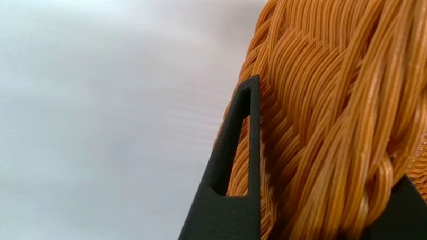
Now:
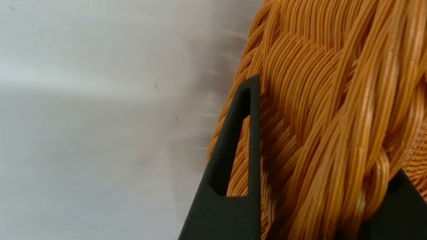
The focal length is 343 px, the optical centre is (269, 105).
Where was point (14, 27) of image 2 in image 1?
out of view
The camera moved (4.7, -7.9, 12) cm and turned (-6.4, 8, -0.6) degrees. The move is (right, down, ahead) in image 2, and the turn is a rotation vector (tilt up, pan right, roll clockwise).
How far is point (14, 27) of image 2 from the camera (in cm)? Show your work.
In image 1: out of view, so can't triangulate
Depth by eye ≈ 10.8 cm
